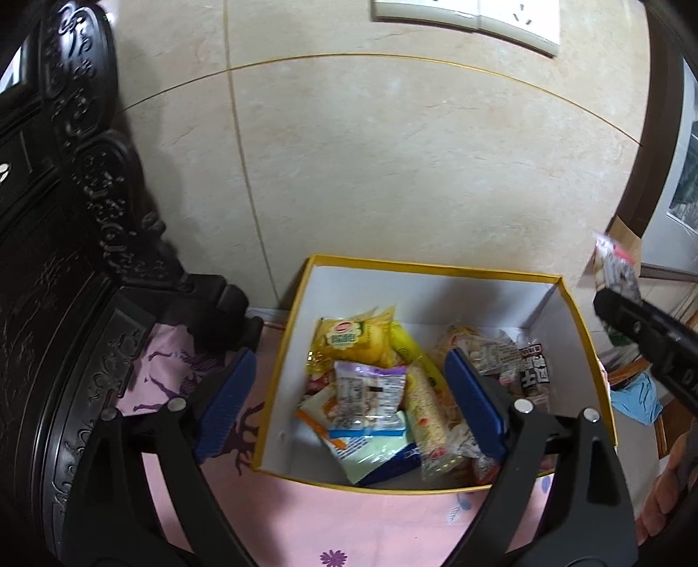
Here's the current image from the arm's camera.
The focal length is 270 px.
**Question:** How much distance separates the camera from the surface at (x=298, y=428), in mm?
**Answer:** about 258 millimeters

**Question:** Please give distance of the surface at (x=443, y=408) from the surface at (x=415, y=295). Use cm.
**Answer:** about 14.3 centimeters

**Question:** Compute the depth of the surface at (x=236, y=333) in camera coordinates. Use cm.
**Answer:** about 31.1 centimeters

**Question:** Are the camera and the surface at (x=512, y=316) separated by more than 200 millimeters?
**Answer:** yes

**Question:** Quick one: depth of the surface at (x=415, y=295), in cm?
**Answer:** about 32.1 centimeters

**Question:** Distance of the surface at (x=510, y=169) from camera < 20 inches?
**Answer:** yes

